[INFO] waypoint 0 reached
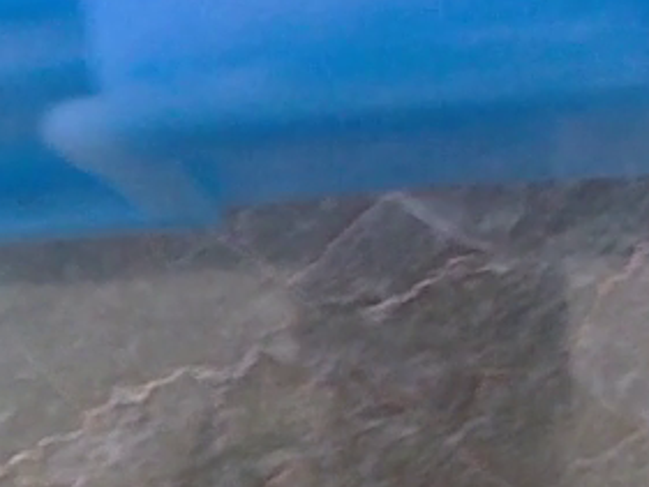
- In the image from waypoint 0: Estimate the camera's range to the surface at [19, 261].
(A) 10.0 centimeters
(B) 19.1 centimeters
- (A) 10.0 centimeters
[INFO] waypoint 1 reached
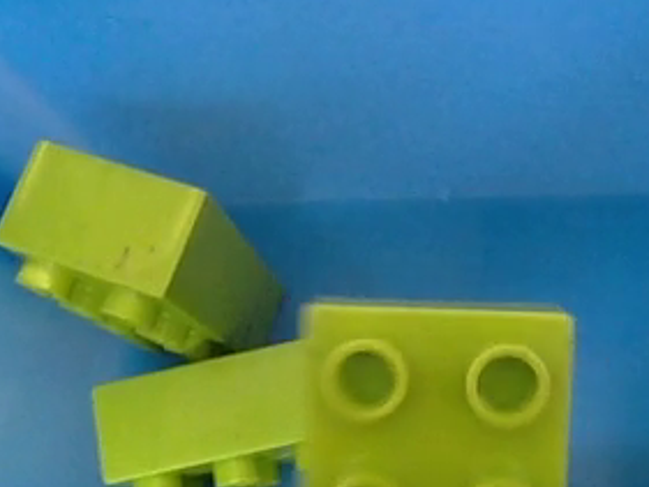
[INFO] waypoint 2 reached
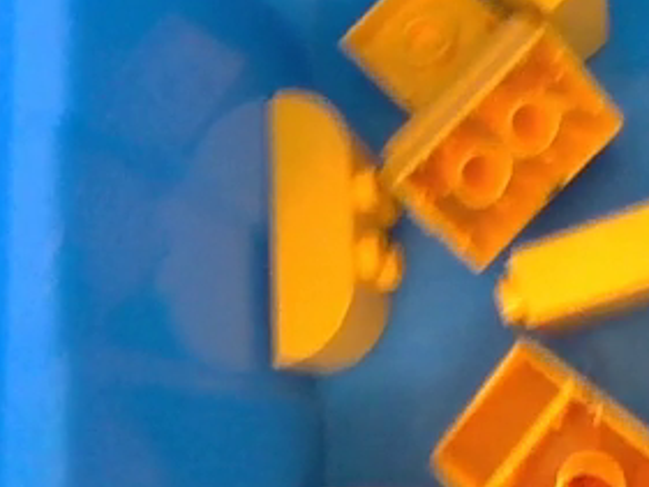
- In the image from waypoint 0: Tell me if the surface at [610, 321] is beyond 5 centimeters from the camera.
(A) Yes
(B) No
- (A) Yes
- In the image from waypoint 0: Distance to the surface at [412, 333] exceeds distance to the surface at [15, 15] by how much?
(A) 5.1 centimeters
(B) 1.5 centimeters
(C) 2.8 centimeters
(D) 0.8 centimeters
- (A) 5.1 centimeters
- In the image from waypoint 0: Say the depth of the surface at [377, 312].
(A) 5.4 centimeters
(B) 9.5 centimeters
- (B) 9.5 centimeters
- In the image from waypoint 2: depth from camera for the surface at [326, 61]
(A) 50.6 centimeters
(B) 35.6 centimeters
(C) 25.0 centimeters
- (C) 25.0 centimeters
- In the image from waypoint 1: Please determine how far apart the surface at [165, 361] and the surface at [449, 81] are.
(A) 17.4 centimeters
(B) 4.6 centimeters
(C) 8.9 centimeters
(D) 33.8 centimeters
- (C) 8.9 centimeters
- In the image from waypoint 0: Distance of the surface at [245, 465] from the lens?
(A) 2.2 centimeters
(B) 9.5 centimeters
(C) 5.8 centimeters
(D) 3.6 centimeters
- (B) 9.5 centimeters
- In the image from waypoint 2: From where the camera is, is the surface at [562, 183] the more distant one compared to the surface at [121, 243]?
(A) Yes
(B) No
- (A) Yes
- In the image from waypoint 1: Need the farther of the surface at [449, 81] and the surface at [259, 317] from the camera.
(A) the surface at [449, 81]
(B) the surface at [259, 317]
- (B) the surface at [259, 317]
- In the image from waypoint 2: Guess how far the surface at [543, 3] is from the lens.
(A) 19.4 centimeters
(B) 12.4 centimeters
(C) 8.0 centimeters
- (A) 19.4 centimeters
